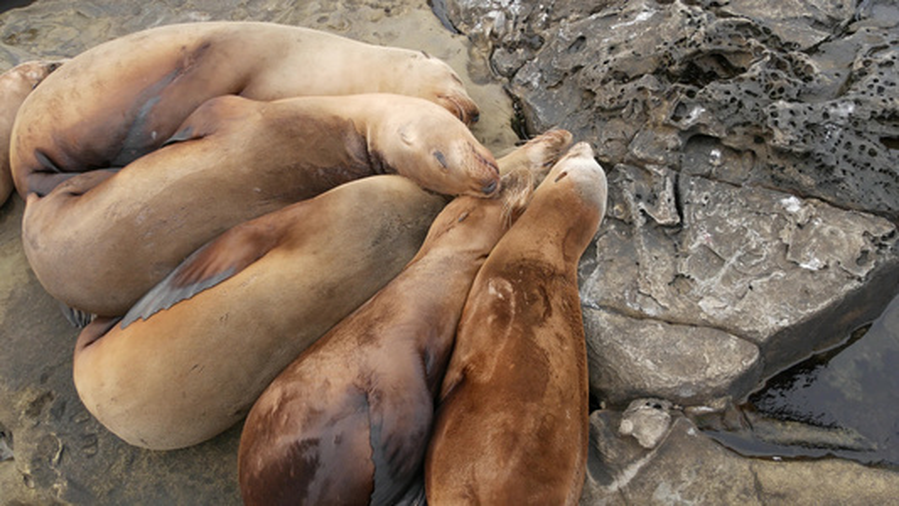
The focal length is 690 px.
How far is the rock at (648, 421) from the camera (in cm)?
297.3
